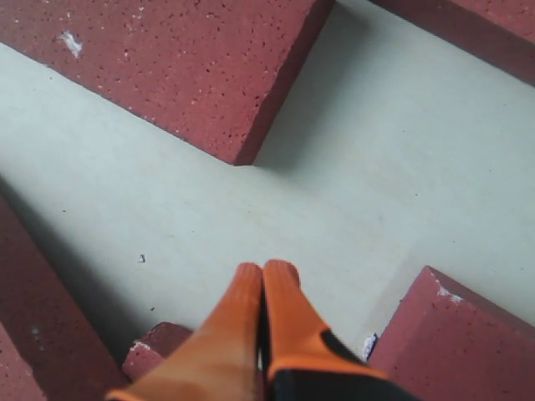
Aligning the TCP with the red brick at (491, 29) requires a shift to the right.
The approach depth from the fingertips to the red brick at (491, 29) is about 11 cm.
